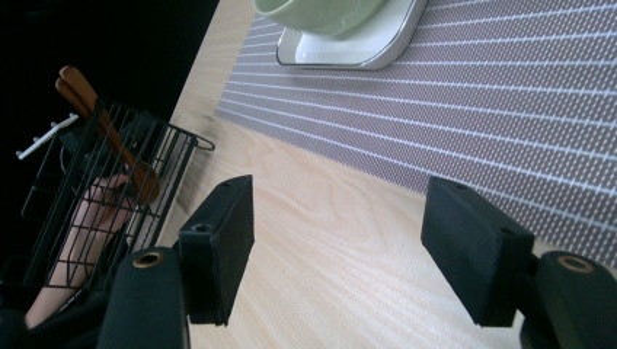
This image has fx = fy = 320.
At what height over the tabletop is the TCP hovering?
I'd estimate 7.7 cm.
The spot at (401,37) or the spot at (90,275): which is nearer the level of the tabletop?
It's the spot at (401,37).
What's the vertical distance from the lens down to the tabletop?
It's 15.6 cm up.
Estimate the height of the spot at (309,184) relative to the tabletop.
Its height is 0.0 cm.
